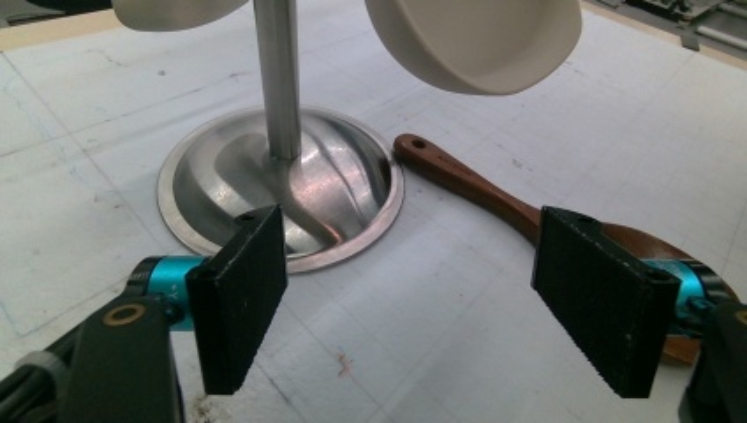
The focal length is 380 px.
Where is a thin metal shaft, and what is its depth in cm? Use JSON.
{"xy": [279, 110], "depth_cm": 20.0}
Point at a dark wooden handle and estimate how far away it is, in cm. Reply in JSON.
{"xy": [428, 161], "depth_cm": 24.7}
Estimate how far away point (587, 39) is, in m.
0.451
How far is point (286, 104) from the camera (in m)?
0.198
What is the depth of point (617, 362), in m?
0.072
